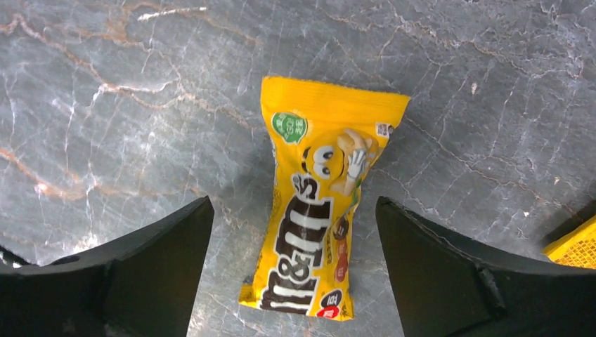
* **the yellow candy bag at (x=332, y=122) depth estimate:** 0.13 m
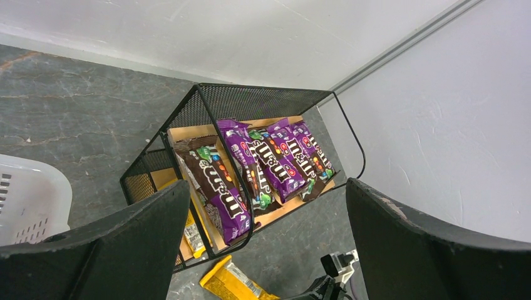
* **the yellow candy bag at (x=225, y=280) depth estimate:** 0.43 m
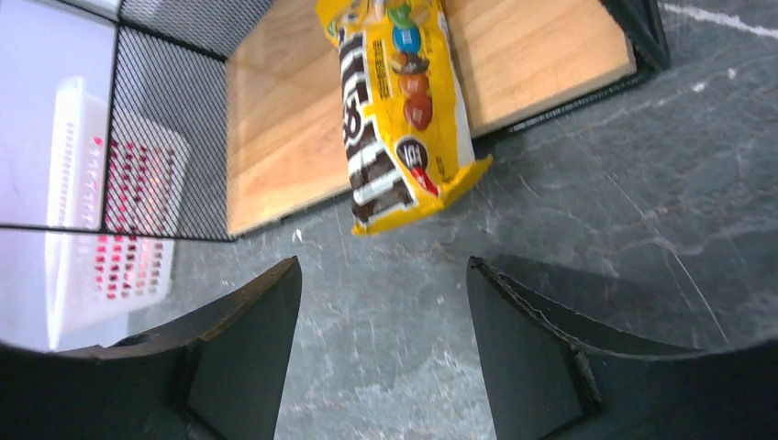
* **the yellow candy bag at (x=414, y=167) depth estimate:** 0.13 m
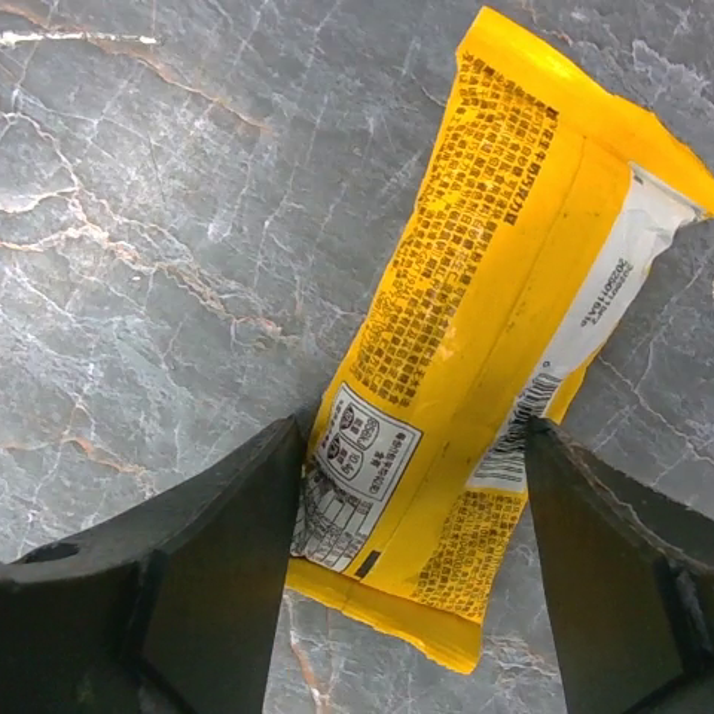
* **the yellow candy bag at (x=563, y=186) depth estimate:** 0.12 m
